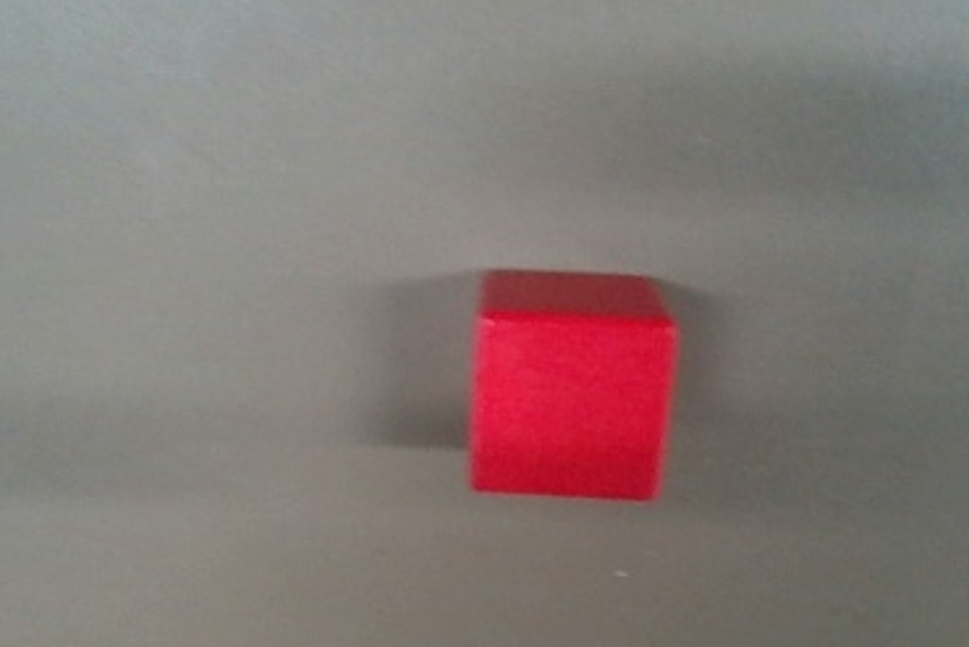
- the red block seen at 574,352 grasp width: 5.0cm
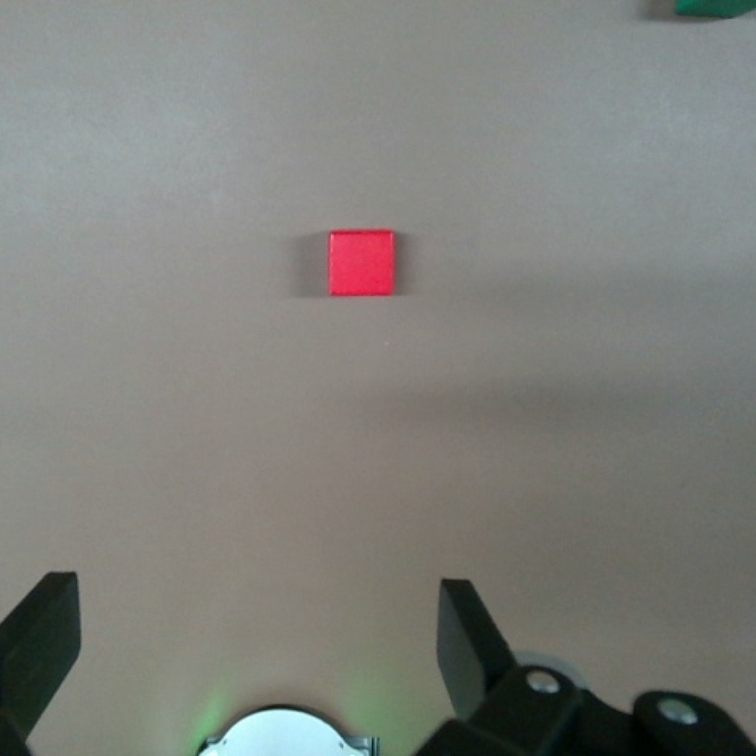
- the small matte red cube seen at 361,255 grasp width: 4.9cm
